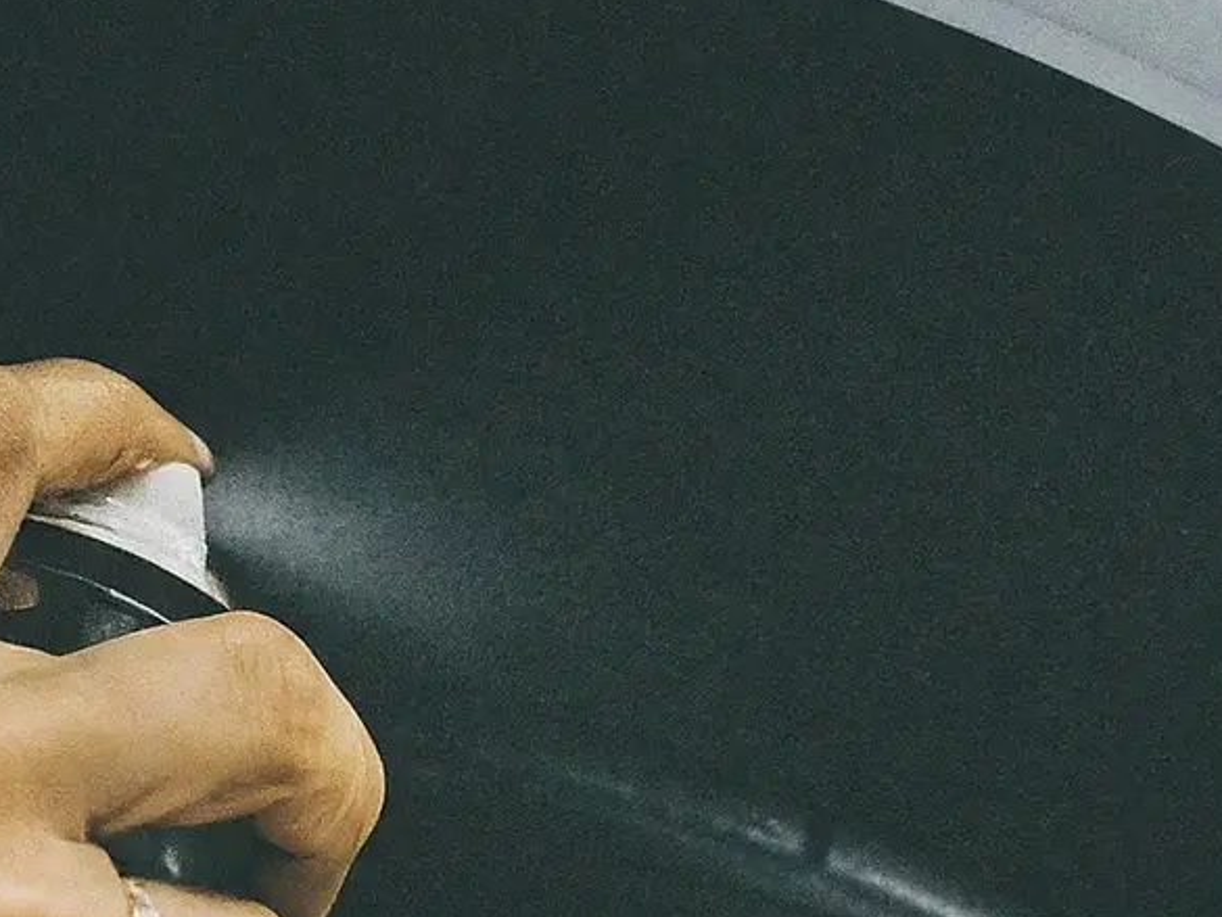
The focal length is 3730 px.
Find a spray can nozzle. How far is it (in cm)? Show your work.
Position in the image: (145, 521)
Edge pixels: (42, 500), (205, 542)
Span in pixels = √((205 − 42)² + (542 − 500)²) = 168 px
Actual span ≈ 2.4 cm
Depth = focal length × actual span / span in pixels = 3730 × 2.4 / 168 = 53.3 cm
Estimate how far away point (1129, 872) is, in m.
0.612
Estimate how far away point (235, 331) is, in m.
0.586
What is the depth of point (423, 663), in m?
0.629
